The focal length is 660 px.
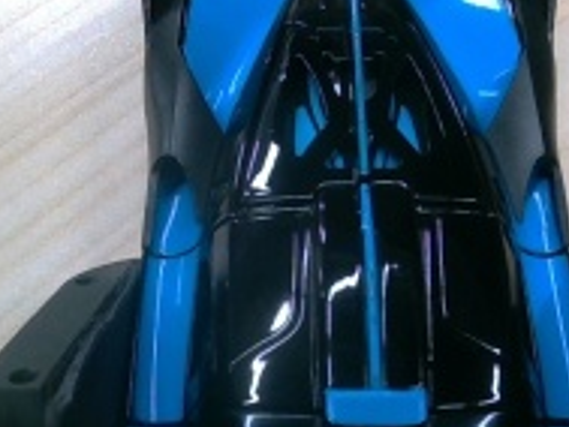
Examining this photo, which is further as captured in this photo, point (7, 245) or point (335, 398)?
point (7, 245)

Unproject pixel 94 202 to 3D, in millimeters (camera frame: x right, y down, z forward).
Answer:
(-36, -2, 125)

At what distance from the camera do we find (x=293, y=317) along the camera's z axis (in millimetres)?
76

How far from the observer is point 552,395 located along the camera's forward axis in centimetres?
7.6

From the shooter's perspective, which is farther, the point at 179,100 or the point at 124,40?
the point at 124,40

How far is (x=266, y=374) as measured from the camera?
0.243 feet

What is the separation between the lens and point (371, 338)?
74 mm

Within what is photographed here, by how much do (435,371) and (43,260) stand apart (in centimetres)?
7.7

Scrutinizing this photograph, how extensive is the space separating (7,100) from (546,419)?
0.116 m

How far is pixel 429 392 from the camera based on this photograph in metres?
0.072

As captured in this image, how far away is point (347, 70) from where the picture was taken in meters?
0.089

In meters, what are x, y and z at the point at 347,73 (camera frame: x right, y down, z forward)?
(0.008, -0.018, 0.089)

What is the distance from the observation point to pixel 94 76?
0.139 m

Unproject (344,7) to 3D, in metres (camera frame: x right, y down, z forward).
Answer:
(0.008, -0.029, 0.093)

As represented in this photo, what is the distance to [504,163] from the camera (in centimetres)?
8.7

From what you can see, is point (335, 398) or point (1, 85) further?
point (1, 85)

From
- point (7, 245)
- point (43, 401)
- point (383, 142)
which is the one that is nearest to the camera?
point (43, 401)

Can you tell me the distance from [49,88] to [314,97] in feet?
0.239

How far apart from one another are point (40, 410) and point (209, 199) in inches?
1.37

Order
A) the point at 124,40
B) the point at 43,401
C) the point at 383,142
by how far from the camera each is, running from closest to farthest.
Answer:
the point at 43,401
the point at 383,142
the point at 124,40

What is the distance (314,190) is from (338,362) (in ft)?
0.072

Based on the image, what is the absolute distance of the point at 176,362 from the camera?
0.256 feet

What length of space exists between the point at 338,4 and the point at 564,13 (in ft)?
0.253
